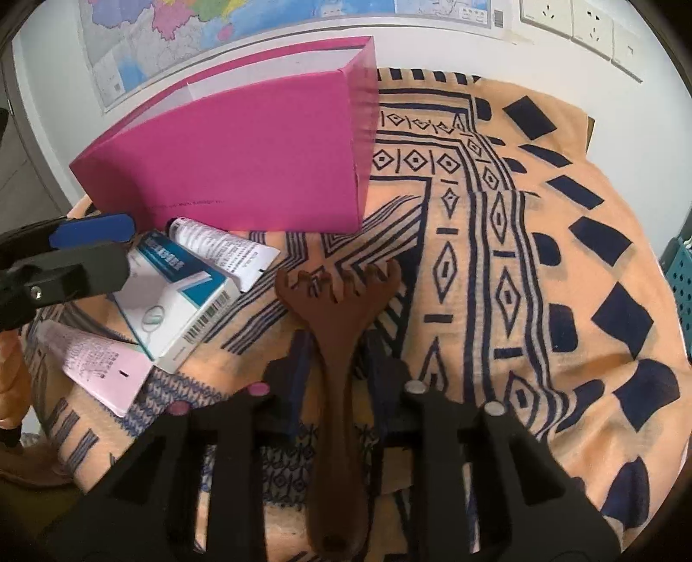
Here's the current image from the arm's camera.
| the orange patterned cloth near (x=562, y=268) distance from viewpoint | 13.3 centimeters |
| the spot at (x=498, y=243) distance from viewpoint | 15.4 centimeters |
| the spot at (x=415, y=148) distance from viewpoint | 24.5 centimeters |
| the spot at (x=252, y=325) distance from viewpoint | 14.1 centimeters |
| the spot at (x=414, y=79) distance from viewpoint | 27.4 centimeters |
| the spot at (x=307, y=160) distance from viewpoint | 13.5 centimeters |
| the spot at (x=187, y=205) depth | 17.9 centimeters |
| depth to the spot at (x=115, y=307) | 16.2 centimeters |
